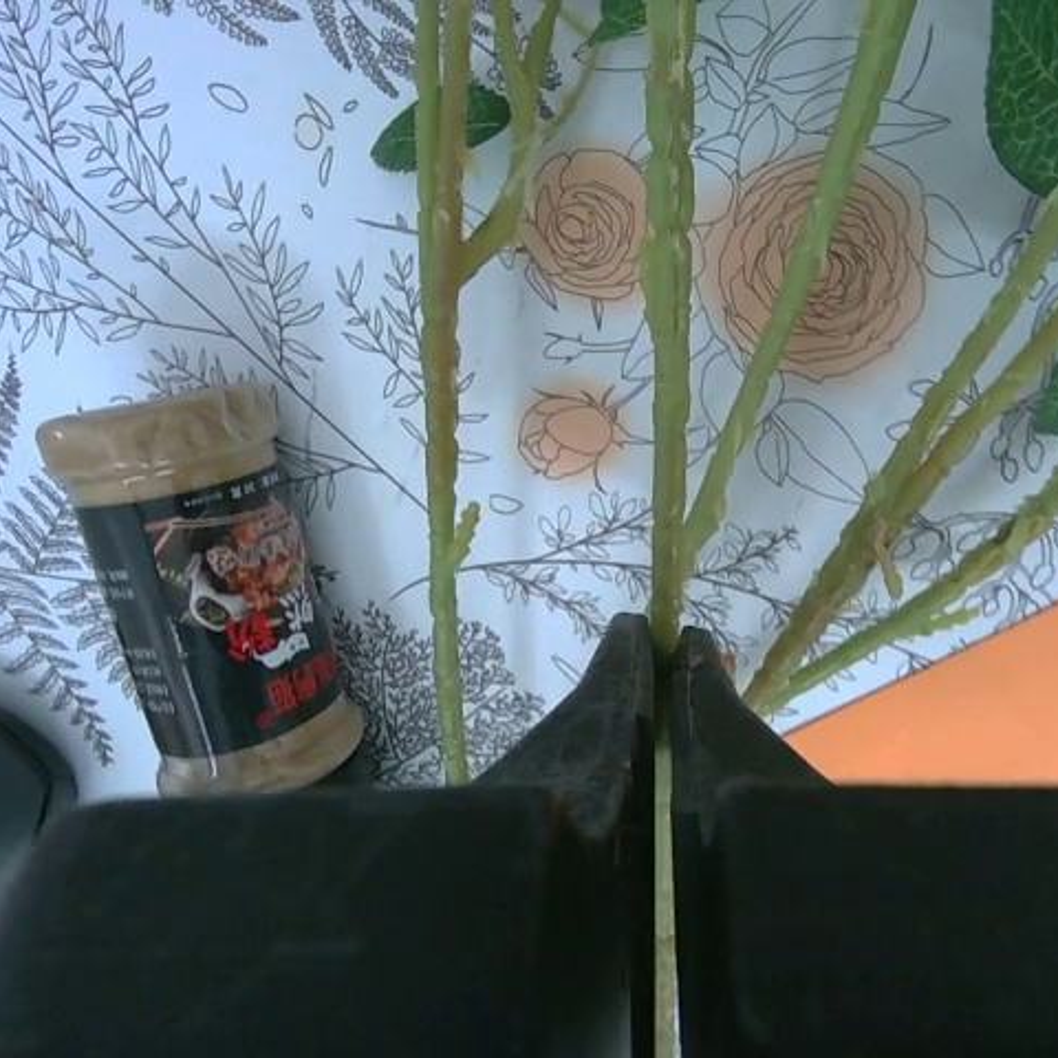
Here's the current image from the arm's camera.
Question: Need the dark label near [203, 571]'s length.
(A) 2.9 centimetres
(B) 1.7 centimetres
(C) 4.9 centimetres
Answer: (C) 4.9 centimetres

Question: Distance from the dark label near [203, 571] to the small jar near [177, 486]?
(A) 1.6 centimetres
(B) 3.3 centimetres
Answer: (A) 1.6 centimetres

